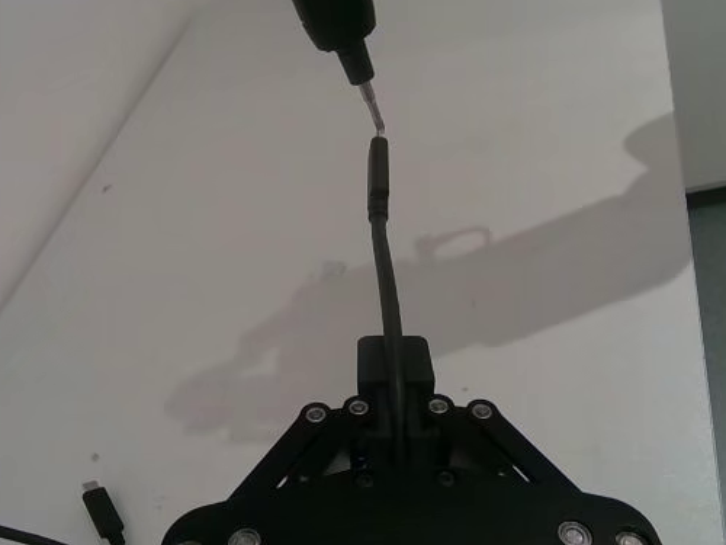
The point at [507, 273] has a depth from the camera of 12.9 inches.
Relative to the camera, the point at [247, 256] sits at a depth of 16.5 inches.
The camera sees the point at [552, 225] at a depth of 13.3 inches.
